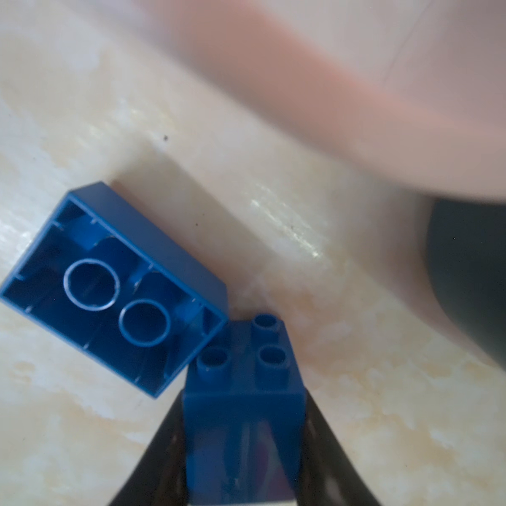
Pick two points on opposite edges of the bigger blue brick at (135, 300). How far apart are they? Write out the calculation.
Actual span: about 4.7 cm
Opposite edges: (39, 232), (202, 348)
Apparent span = sqrt((202 - 39)^2 + (348 - 232)^2) = 200 px
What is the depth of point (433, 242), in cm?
8.7
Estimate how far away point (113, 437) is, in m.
0.111
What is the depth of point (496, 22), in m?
0.077
